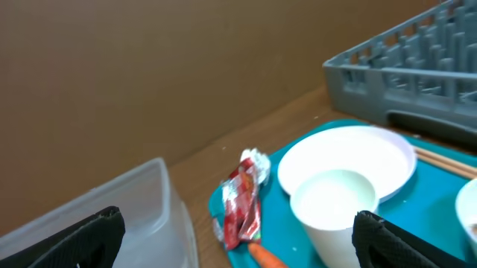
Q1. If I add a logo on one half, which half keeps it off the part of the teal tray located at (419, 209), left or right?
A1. Left.

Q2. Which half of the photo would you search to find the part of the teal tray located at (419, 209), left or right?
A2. Right.

